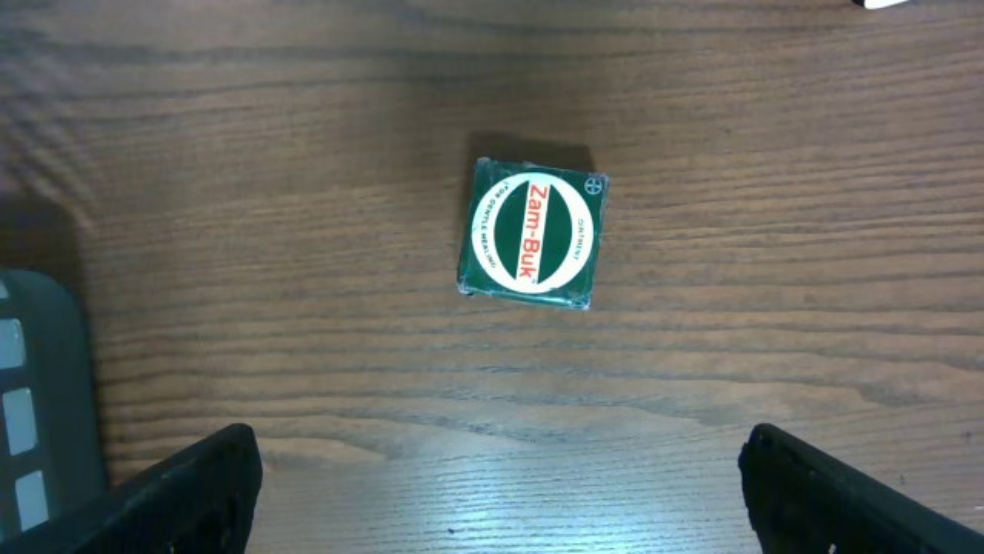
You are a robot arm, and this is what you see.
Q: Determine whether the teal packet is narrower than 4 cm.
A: No.
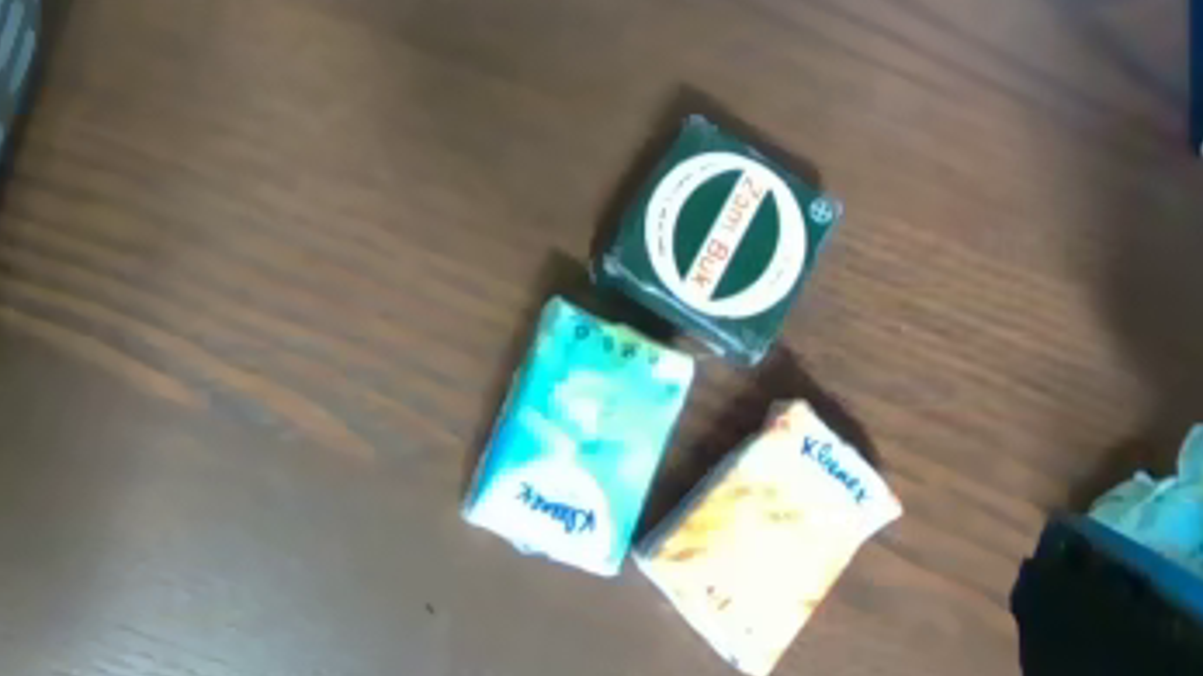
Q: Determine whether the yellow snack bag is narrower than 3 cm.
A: No.
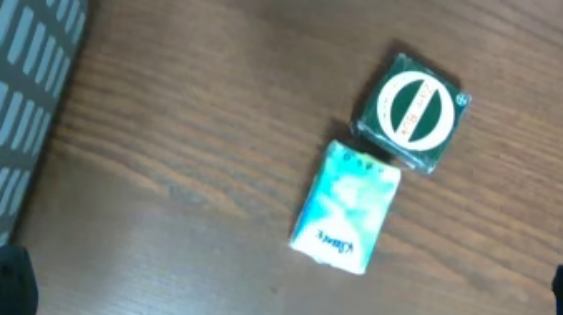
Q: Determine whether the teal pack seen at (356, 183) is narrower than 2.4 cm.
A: No.
